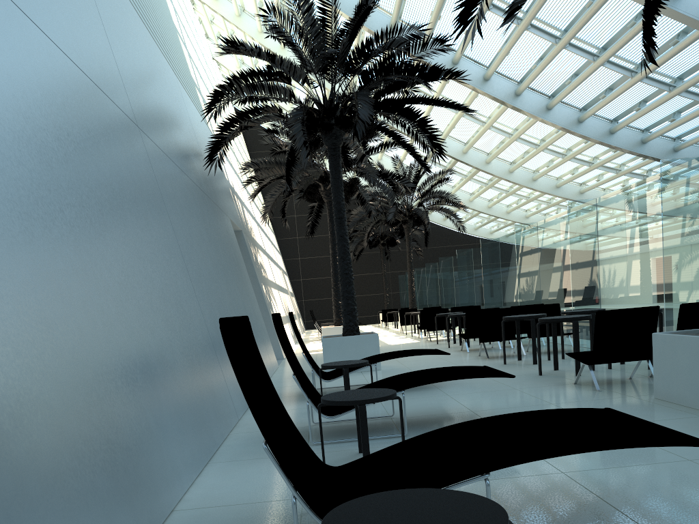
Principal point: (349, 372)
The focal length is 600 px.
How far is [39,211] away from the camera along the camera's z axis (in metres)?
3.10

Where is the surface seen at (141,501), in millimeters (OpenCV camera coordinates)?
(-1127, 700, 3226)

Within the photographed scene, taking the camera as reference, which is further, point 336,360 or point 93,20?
point 336,360

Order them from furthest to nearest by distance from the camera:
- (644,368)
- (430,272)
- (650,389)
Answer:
1. (430,272)
2. (644,368)
3. (650,389)

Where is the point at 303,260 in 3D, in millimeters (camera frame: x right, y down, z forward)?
(-2710, -6613, 34997)

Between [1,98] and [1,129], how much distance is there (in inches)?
10.1

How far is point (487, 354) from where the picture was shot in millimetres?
10893

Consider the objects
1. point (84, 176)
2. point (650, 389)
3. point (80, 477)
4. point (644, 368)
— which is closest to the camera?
point (80, 477)

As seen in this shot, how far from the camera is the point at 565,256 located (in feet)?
38.7

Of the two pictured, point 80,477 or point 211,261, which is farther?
point 211,261

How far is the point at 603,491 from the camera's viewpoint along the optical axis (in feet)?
11.0

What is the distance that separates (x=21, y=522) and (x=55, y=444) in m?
0.47

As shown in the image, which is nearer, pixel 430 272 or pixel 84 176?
pixel 84 176

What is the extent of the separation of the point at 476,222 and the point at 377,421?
1222 inches

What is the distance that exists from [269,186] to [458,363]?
2700cm

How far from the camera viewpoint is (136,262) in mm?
4572

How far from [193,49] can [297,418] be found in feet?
50.3

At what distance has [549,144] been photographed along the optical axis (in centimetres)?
1877

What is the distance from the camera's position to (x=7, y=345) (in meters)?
2.39

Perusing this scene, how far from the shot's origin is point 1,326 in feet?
7.84

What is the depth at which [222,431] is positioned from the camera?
563cm

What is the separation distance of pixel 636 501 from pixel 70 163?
3.93 m

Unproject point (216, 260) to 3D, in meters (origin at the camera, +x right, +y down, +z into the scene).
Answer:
(-1.94, -1.63, 8.67)
